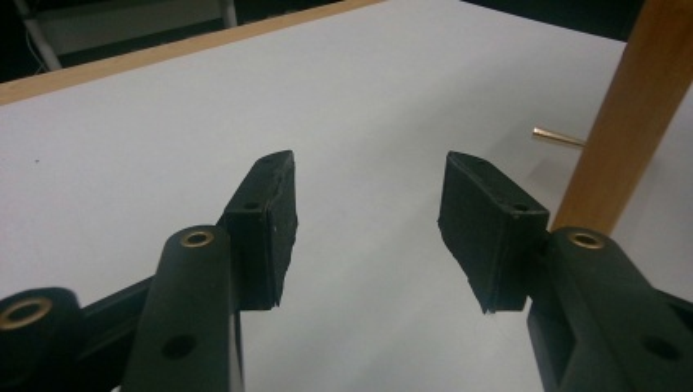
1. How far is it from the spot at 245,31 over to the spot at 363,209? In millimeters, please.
Somewhere around 337 millimeters.
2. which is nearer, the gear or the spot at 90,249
I don't see the gear anywhere in the frame.
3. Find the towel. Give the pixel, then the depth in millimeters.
The camera can't see the towel from here.
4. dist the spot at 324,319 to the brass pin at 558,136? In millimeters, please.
They're about 233 millimeters apart.
